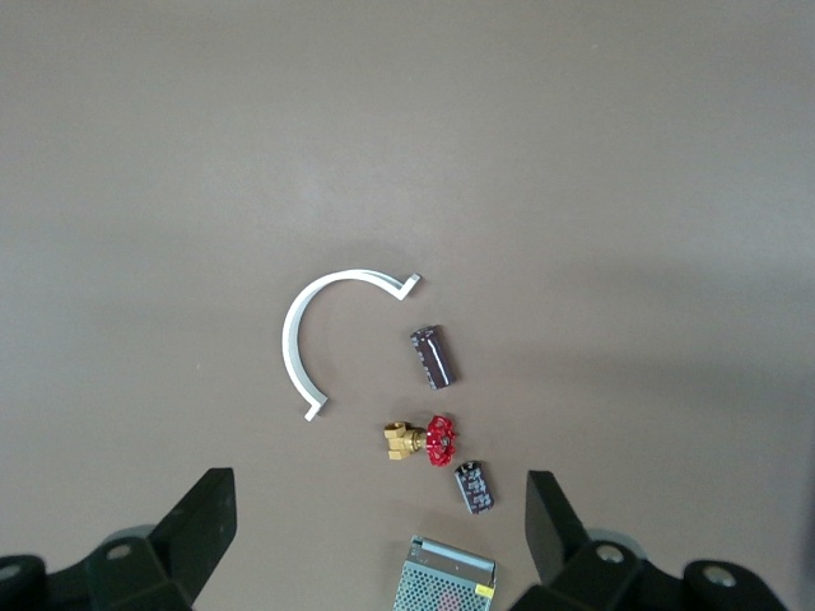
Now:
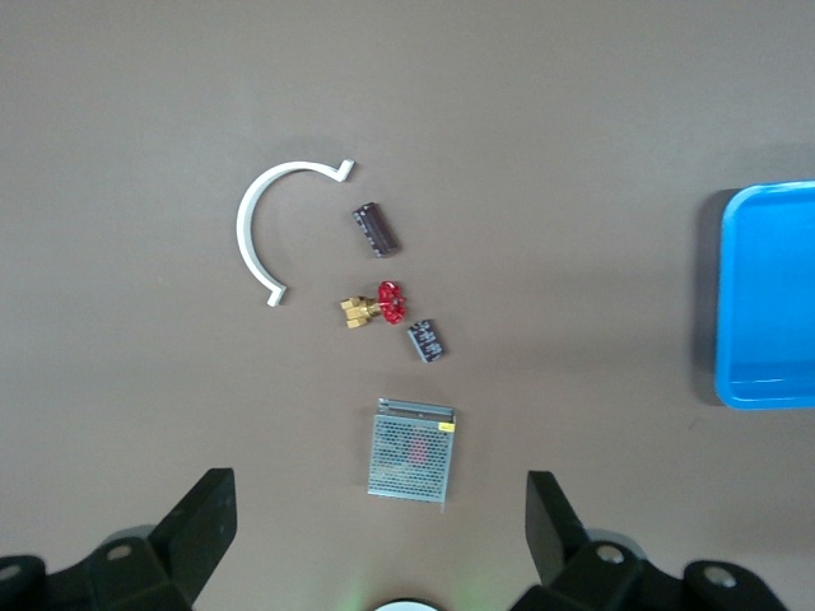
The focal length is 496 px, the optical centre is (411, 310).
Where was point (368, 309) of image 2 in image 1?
[413, 443]
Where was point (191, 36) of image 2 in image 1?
[263, 121]
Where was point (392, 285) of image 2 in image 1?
[445, 422]
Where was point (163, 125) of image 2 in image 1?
[222, 210]
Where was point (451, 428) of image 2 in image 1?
[490, 592]
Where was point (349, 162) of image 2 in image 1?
[414, 278]
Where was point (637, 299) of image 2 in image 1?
[737, 481]
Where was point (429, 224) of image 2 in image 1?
[496, 357]
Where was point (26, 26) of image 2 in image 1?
[105, 98]
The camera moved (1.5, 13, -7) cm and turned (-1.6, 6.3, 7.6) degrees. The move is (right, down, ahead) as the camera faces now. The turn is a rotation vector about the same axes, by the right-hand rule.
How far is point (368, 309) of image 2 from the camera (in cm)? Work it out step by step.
Same point in image 1: (413, 443)
Lens distortion: small
Corrected for the turn = (413, 443) rotated by (1.6, -6.3, -7.6) degrees = (375, 431)
Shift in y = 431 - 309 = 122 px
Pixels from centre = 431 - 310 = 121 px
Depth = (focal length * move down - pixels from centre * move ahead) / shift = (496 * 13 - 121 * (-7)) / 122 = (6448 - (-847)) / 122 = 7295 / 122 = 59.8 cm
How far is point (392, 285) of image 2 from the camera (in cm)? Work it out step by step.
Same point in image 1: (445, 422)
Lens distortion: small
Corrected for the turn = (445, 422) rotated by (1.6, -6.3, -7.6) degrees = (404, 405)
Shift in y = 405 - 285 = 120 px
Pixels from centre = 405 - 310 = 95 px
Depth = (focal length * move down - pixels from centre * move ahead) / shift = (496 * 13 - 95 * (-7)) / 120 = (6448 - (-665)) / 120 = 7113 / 120 = 59.3 cm
